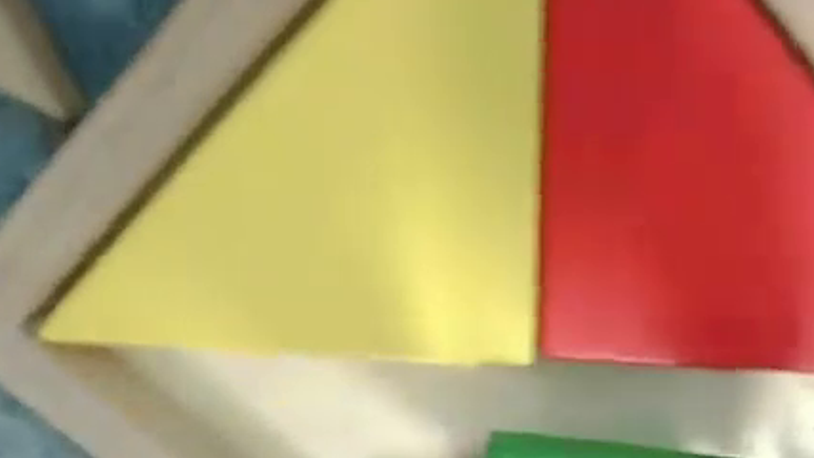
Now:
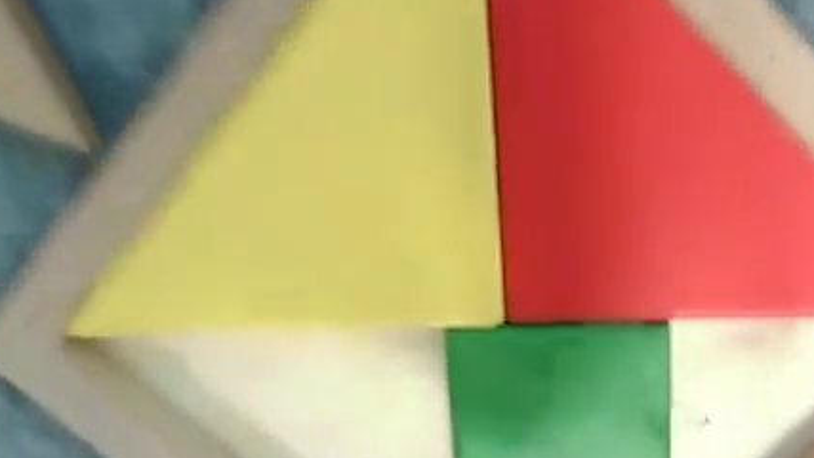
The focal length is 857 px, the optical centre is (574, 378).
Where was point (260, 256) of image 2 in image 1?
[263, 254]
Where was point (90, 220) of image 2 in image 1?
[65, 195]
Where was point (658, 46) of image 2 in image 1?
[754, 66]
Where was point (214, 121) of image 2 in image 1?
[215, 95]
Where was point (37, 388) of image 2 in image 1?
[5, 369]
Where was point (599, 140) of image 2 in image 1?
[669, 167]
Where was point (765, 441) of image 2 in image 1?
out of view
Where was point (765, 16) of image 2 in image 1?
out of view
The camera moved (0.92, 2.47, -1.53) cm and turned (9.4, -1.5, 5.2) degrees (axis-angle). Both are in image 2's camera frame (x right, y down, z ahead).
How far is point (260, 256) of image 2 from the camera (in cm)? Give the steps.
Match in image 1: (263, 254)
Lens distortion: small
Without the rotation = (263, 254) rotated by (-9.4, 1.5, -5.2) degrees = (287, 423)
Shift in y = 423 − 256 = 167 px
Pixels from centre = 423 − 378 = 45 px
Depth = (focal length × move down − pixels from centre × move ahead) ÷ shift = (857 × 2.47 − 45 × (-1.53)) ÷ 167 = (2116.79 − (-68.85)) ÷ 167 = 2185.64 ÷ 167 = 13.1 cm
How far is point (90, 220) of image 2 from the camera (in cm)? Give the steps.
Match in image 1: (65, 195)
Lens distortion: small
Without the rotation = (65, 195) rotated by (-9.4, 1.5, -5.2) degrees = (95, 384)
Shift in y = 384 − 220 = 164 px
Pixels from centre = 384 − 378 = 6 px
Depth = (focal length × move down − pixels from centre × move ahead) ÷ shift = (857 × 2.47 − 6 × (-1.53)) ÷ 164 = (2116.79 − (-9.18)) ÷ 164 = 2125.97 ÷ 164 = 13.0 cm
